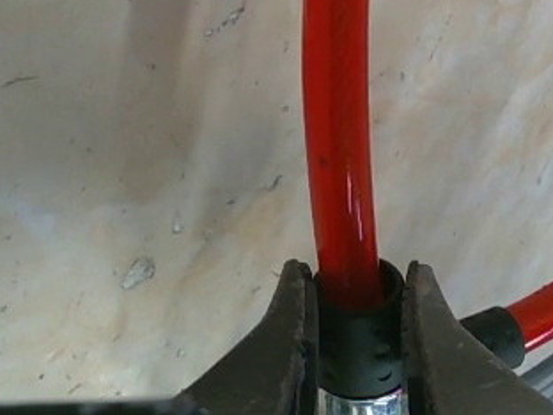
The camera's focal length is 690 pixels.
depth from camera for point x=280, y=84
Options: 2 inches | 5 inches | 3 inches | 7 inches

7 inches

depth from camera for point x=162, y=316
Options: 13 inches | 24 inches | 7 inches | 4 inches

7 inches

depth from camera for point x=91, y=62
Options: 5 inches | 3 inches

5 inches

depth from camera for point x=137, y=139
Options: 6 inches | 11 inches

6 inches

depth from camera for point x=256, y=288
Options: 6 inches | 12 inches | 8 inches | 17 inches

8 inches

depth from camera for point x=417, y=149
Options: 9 inches | 14 inches | 22 inches | 6 inches

9 inches

Point x=162, y=316 to point x=280, y=84, how far?
Options: 3 inches | 2 inches

3 inches

From this vantage point, how far off is point x=523, y=215?
Options: 27 inches | 14 inches

14 inches

